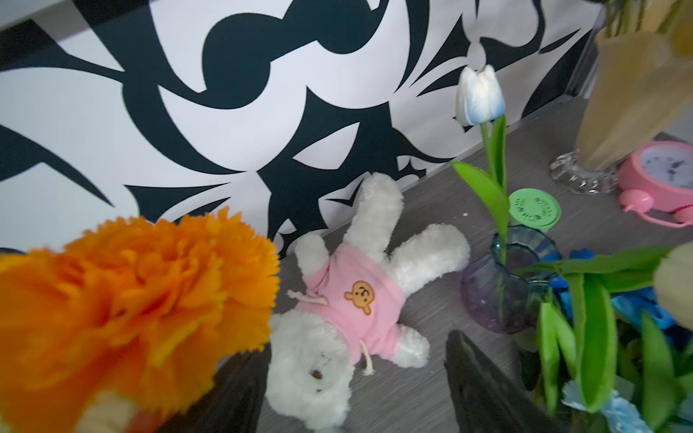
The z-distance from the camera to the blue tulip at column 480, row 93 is 0.19 m.
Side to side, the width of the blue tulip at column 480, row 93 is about 0.04 m.
